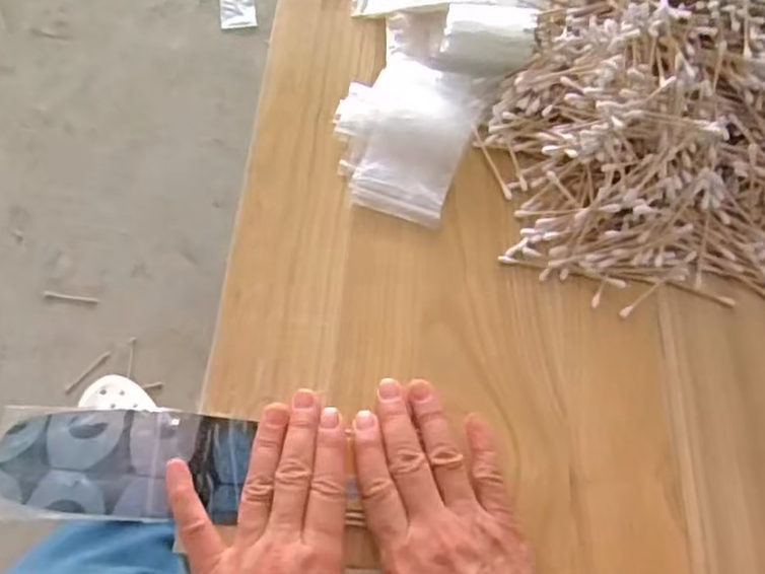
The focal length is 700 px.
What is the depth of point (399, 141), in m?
0.524
